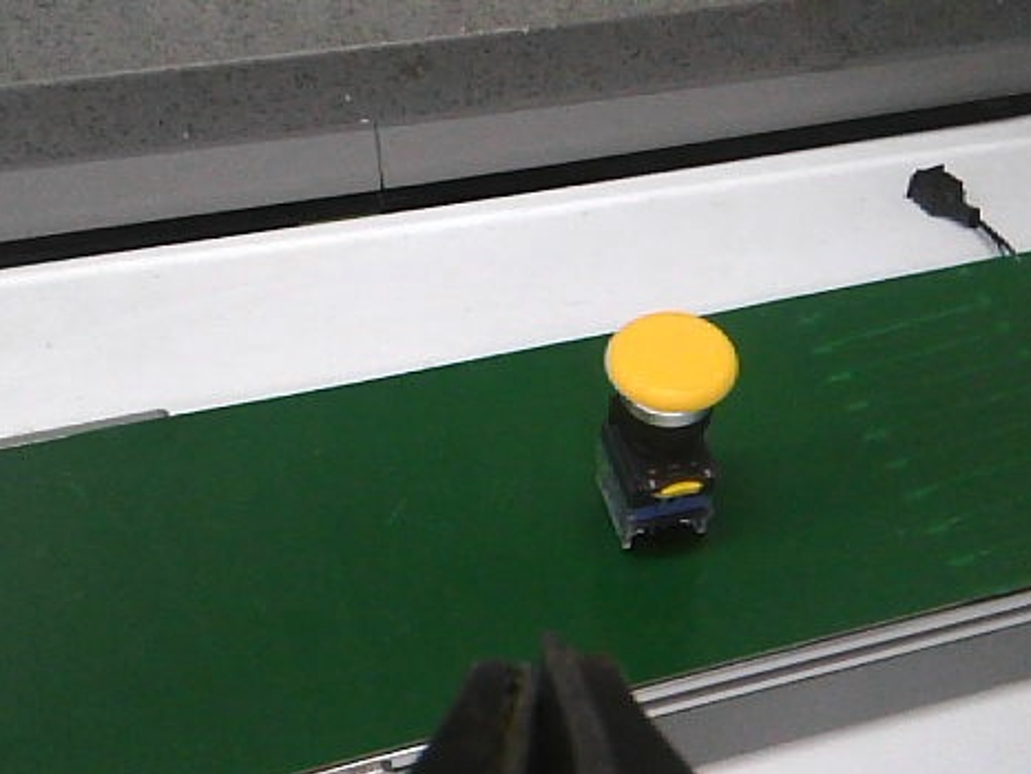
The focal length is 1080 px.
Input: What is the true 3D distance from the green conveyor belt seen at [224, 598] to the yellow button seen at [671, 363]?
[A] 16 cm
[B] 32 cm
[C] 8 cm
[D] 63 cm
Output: A
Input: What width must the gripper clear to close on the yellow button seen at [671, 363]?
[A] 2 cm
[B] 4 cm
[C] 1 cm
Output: B
